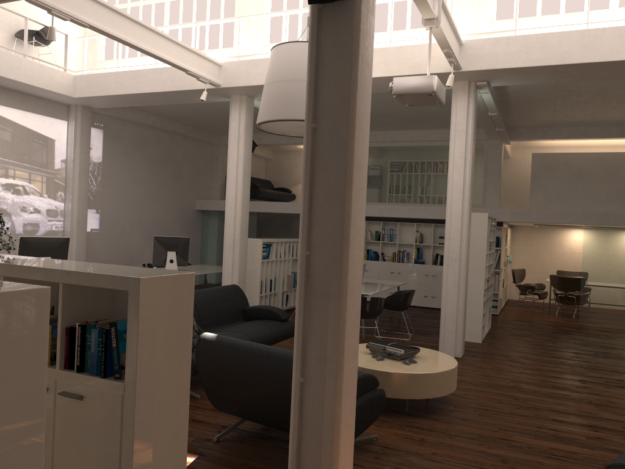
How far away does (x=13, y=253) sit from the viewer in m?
12.4

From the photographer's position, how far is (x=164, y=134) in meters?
17.0

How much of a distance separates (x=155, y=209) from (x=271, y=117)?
10523mm

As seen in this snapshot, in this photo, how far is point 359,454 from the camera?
5442 mm

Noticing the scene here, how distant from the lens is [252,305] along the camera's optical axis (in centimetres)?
1248

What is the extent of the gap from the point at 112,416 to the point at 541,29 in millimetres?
8532

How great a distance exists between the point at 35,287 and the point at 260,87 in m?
8.96

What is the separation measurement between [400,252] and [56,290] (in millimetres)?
13008

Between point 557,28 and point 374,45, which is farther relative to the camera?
point 374,45

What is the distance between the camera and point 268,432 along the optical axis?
232 inches

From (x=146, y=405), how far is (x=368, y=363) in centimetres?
395

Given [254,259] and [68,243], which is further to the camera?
[254,259]

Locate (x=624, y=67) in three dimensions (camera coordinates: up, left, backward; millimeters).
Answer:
(2635, -4918, -8543)

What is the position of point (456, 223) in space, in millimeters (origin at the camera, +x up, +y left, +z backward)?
(204, -2608, -9781)

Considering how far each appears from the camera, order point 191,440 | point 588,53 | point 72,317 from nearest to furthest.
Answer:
point 72,317
point 191,440
point 588,53

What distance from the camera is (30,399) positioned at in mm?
2544

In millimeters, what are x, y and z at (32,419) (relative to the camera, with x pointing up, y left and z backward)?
(-876, 1324, -2560)

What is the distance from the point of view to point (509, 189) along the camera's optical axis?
19192mm

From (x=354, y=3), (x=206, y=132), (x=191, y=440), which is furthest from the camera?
(x=206, y=132)

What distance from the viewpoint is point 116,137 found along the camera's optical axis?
15.2 metres

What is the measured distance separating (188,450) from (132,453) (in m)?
2.27

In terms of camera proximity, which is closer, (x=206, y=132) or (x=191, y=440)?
(x=191, y=440)

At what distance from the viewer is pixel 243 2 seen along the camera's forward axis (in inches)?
475
